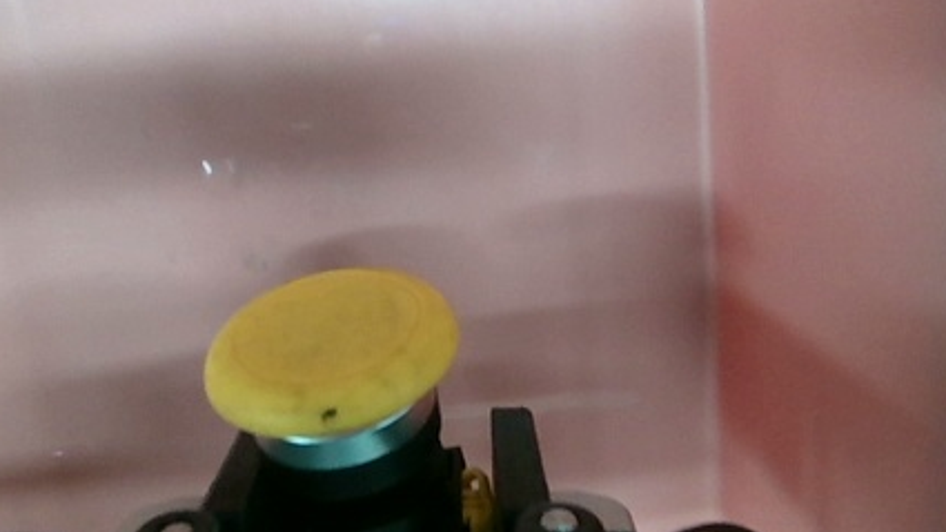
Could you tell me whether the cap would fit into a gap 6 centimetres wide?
yes

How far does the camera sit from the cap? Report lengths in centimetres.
about 13.6 centimetres

